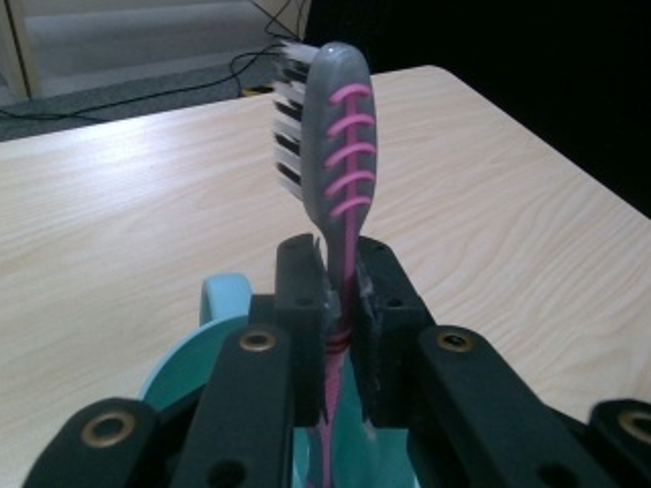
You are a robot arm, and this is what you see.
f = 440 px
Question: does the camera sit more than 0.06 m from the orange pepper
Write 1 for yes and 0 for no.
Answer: No orange pepper in view.

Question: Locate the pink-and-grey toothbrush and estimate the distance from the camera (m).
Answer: <336, 153>, 0.084 m

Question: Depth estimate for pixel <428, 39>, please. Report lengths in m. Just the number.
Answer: 1.097

